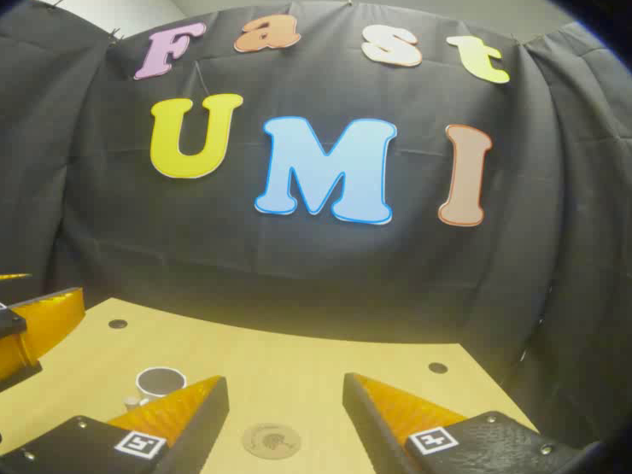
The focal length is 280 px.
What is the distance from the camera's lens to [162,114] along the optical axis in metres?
0.744

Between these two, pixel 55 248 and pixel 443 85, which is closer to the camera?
pixel 443 85

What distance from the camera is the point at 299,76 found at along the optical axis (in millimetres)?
720

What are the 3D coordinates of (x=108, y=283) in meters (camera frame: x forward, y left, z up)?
(0.771, 0.747, -0.184)

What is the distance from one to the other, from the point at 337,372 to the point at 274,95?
0.863 m

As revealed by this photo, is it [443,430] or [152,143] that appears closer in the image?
[443,430]

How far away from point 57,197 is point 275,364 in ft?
3.580

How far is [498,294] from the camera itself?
64.3 centimetres

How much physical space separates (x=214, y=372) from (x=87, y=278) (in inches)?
30.20

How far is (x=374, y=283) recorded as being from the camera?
0.701 meters

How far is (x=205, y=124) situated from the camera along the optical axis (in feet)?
2.473

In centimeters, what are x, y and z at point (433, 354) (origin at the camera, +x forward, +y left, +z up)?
(60.5, -31.4, -33.7)

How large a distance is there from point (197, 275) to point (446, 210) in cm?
72.9

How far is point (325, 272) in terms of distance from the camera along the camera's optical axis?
0.716 m

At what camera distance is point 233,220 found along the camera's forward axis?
2.466 feet

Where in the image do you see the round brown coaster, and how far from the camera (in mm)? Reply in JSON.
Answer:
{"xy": [272, 440], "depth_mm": 295}

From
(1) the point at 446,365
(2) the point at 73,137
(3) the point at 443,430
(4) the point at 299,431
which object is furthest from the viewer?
(2) the point at 73,137

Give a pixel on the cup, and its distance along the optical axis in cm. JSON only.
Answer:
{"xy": [160, 382], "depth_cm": 30.9}

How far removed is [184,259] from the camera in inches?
29.94

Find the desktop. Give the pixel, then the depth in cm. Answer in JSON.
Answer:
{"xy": [336, 365], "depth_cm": 54.3}
